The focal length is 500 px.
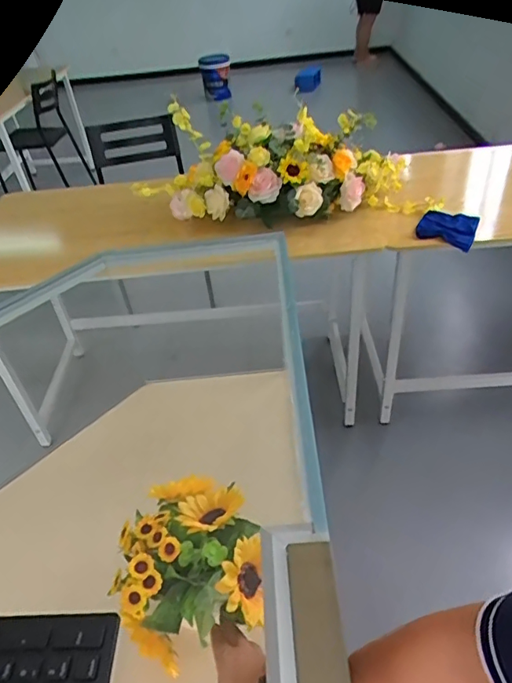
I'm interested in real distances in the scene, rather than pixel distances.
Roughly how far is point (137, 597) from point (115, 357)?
69.76 inches

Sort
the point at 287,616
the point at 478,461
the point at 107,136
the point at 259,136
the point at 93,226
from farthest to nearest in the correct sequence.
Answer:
1. the point at 107,136
2. the point at 478,461
3. the point at 93,226
4. the point at 259,136
5. the point at 287,616

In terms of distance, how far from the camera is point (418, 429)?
1.69 metres

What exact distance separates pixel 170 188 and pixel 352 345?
2.397 feet

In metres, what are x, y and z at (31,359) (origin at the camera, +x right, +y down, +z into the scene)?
(-0.905, 0.071, 2.021)

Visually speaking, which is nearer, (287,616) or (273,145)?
(287,616)

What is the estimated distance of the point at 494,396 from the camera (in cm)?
162.2

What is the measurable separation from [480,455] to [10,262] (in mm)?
1606

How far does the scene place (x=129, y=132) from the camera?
6.652 feet

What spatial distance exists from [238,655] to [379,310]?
1.08 m

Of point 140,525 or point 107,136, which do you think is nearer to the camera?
point 140,525

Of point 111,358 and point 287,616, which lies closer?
point 287,616

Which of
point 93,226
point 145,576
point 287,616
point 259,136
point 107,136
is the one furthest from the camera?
point 107,136

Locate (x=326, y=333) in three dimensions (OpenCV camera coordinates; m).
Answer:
(0.281, -0.033, 2.010)

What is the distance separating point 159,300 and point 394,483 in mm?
1198

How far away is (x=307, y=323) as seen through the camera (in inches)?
79.67

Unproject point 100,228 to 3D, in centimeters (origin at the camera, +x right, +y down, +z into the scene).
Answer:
(-46.1, -33.5, 149.2)

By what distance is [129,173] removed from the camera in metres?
2.14

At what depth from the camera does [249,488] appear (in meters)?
0.90

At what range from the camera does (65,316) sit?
6.569 ft

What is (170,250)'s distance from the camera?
794mm

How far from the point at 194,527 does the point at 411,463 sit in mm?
1318

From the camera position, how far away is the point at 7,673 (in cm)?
33.5
